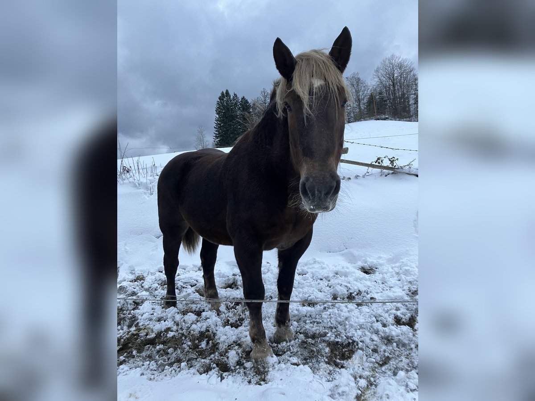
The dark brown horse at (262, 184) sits two hundred centimetres from the camera.
